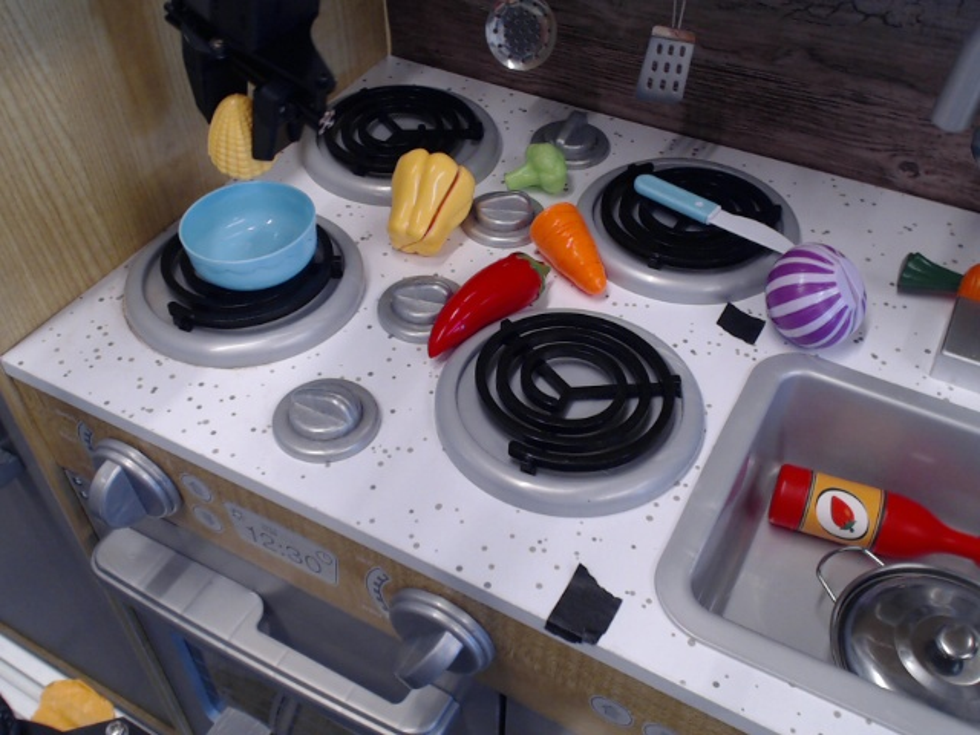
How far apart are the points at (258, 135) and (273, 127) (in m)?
0.017
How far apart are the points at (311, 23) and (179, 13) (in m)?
0.067
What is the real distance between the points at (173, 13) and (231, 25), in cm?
5.4
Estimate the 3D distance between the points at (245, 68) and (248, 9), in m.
0.045
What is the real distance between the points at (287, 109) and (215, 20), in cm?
4.9
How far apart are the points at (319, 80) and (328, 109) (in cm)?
1.9
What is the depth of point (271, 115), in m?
0.440
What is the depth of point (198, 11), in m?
0.430
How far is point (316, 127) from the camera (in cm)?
44.1
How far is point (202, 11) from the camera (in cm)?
42.9
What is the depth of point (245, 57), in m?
0.445
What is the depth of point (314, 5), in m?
0.438
